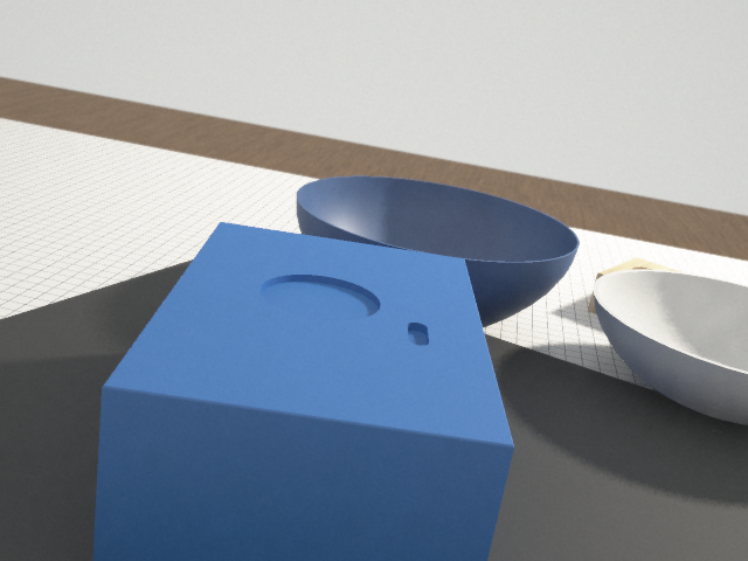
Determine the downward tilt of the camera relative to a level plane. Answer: 19 degrees
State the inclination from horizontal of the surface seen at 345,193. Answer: 75 degrees
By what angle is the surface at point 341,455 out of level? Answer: 90 degrees
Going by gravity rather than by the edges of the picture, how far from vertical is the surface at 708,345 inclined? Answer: 57 degrees
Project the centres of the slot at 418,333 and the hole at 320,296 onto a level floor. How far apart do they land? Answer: 1.7 inches
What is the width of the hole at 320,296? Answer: 1.9 inches
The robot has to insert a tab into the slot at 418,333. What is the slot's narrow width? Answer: 0.3 inches
